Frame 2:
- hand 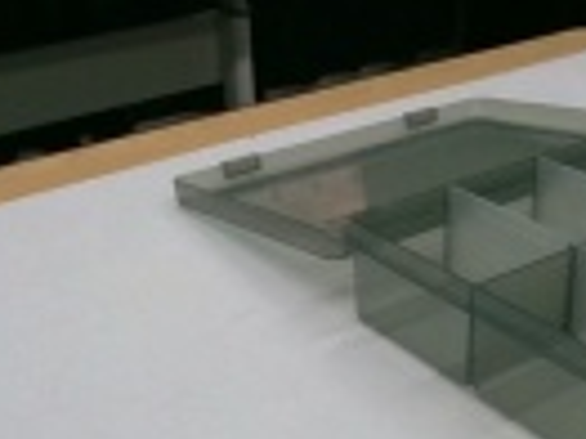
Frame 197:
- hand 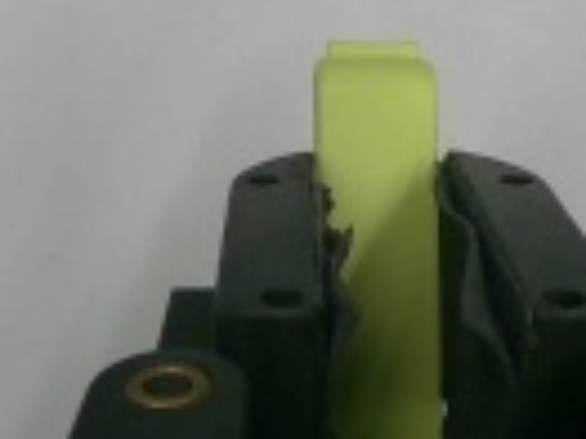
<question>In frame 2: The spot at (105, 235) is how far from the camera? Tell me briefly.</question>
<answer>It's 0.444 m away.</answer>
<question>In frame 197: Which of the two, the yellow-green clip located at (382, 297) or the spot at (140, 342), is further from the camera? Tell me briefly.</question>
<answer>The spot at (140, 342) lies farther out.</answer>
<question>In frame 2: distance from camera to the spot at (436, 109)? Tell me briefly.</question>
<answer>Its depth is about 0.550 m.</answer>
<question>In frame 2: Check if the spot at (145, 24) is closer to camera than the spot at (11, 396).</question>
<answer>No.</answer>
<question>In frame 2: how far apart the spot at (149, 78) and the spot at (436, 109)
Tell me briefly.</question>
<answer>Around 1.606 m, point to point.</answer>
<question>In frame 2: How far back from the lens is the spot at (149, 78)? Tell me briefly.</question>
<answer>2.092 m.</answer>
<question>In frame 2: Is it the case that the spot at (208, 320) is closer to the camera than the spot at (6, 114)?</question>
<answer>Yes.</answer>
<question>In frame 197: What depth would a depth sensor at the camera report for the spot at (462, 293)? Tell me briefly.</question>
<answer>Somewhere near 0.089 m.</answer>
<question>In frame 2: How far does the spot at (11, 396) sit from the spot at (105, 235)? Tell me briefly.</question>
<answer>I get 0.128 m.</answer>
